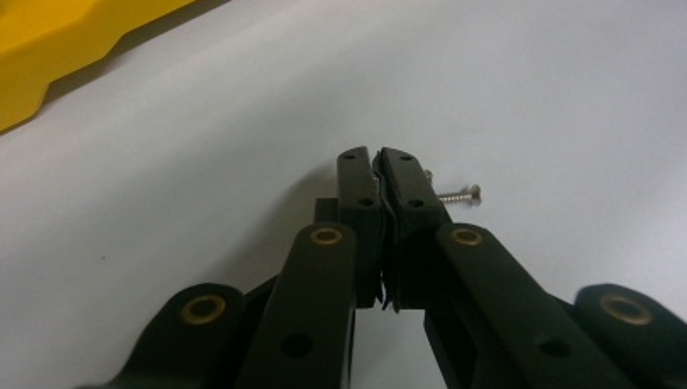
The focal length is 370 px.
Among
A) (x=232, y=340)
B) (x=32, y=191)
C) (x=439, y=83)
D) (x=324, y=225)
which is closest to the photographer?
(x=232, y=340)

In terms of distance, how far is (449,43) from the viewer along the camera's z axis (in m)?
0.143

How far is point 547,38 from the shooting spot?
0.497 feet

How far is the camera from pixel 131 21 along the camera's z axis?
0.355ft

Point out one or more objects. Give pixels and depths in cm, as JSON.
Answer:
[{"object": "small screw", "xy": [454, 195], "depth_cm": 11.9}]

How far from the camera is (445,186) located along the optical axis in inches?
4.75

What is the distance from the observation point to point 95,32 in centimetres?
10.2

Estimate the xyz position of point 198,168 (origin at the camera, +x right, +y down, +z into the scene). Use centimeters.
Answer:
(-4.4, -0.8, 11.1)

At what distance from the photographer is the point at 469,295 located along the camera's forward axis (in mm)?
60

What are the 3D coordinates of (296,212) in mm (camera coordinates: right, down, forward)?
(-14, 5, 111)

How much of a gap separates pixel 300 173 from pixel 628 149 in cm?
12.4

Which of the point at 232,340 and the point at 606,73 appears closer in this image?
the point at 232,340

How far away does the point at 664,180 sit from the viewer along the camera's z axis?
134mm

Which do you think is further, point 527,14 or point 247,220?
point 527,14

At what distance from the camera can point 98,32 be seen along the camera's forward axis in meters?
0.103

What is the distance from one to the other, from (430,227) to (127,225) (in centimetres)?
8.2

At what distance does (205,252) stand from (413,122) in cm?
7.9

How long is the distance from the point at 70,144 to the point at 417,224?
0.338ft
